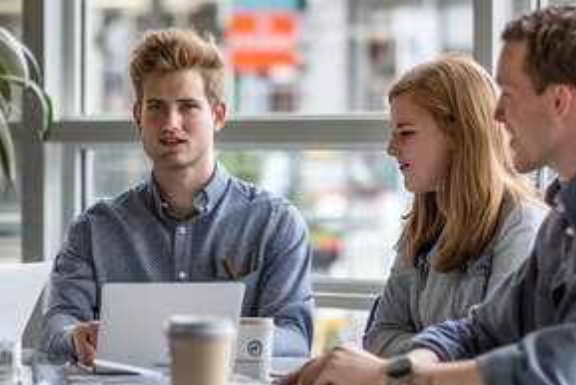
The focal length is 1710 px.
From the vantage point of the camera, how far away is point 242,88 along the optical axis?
5813mm

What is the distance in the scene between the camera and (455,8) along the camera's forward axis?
5.00m

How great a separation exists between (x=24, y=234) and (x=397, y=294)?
1.71 metres

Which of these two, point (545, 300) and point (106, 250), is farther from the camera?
point (106, 250)

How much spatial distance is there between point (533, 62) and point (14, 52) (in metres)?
2.26

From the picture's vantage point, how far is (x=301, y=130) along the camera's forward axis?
4314 millimetres

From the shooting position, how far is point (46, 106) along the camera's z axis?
4.47 meters

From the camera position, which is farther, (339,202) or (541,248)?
(339,202)

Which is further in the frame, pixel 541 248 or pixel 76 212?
pixel 76 212

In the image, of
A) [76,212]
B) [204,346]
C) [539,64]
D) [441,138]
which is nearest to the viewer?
[204,346]

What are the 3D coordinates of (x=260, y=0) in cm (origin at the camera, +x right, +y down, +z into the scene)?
(-10, -68, 606)

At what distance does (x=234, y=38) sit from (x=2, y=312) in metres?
3.19

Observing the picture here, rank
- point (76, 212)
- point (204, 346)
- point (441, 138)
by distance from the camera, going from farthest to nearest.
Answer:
point (76, 212)
point (441, 138)
point (204, 346)

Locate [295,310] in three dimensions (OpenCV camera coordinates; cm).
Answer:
(2, 23, 342)

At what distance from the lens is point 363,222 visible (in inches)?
192

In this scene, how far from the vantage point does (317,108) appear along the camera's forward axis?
4.86m

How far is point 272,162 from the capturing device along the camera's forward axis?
14.8ft

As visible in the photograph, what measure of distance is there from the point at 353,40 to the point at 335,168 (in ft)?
4.14

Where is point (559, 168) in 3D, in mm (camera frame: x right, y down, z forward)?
(400, -36, 2568)

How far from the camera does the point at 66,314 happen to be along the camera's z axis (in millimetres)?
3415

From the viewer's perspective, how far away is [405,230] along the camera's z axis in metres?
3.27

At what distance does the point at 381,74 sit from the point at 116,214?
2542 mm

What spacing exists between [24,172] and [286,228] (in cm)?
134
